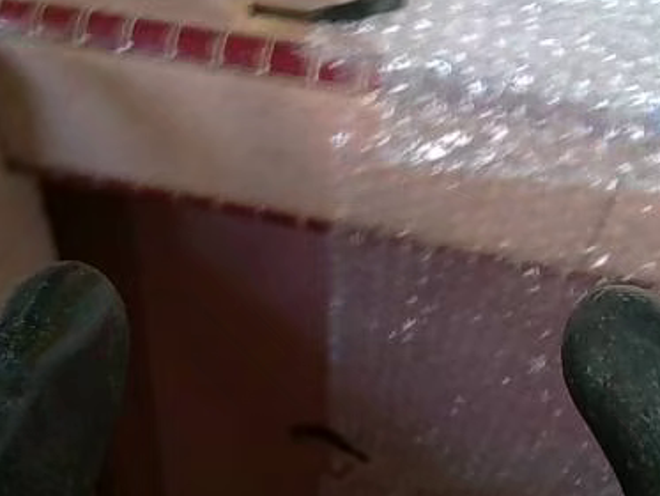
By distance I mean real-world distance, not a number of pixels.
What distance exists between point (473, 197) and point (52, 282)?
0.20 metres

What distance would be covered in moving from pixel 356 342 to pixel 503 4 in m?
0.19

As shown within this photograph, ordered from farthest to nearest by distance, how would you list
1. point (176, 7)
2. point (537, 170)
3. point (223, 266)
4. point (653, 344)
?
point (223, 266) > point (176, 7) > point (537, 170) > point (653, 344)

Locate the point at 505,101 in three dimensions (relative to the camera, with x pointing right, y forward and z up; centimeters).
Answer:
(6.1, 25.4, 5.1)

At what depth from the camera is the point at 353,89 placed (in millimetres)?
266

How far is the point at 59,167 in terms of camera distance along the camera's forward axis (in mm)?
332

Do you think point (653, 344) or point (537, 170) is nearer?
point (653, 344)

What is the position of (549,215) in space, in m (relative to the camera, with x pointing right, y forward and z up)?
(0.082, 0.270, 0.012)

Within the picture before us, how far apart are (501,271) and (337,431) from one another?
0.668 ft

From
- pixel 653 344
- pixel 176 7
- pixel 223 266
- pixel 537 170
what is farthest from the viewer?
pixel 223 266

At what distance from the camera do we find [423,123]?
260 mm

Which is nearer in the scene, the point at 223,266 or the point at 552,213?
the point at 552,213

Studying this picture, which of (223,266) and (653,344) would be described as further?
(223,266)

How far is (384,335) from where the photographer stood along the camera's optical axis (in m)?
0.37

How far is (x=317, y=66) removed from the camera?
10.74 inches

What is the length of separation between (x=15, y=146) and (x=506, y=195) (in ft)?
0.73

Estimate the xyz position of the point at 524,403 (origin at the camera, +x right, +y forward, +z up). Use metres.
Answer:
(0.103, 0.379, -0.082)

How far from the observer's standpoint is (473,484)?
457mm

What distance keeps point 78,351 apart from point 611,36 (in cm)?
24.7

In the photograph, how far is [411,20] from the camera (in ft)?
0.92

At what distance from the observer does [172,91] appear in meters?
0.29

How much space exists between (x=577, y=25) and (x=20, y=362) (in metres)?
0.25

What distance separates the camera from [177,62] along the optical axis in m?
0.28
